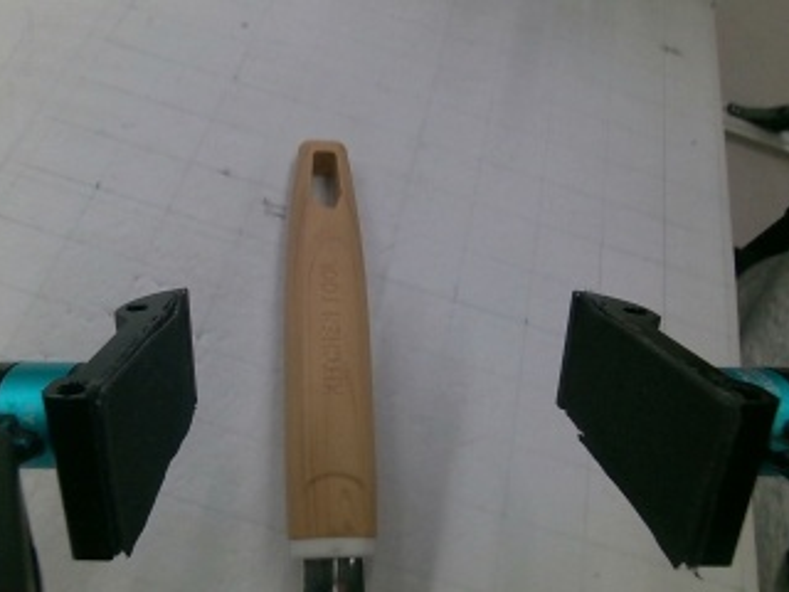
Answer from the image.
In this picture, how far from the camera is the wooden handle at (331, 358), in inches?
5.4 inches

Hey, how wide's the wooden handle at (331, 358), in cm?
2.2 centimetres

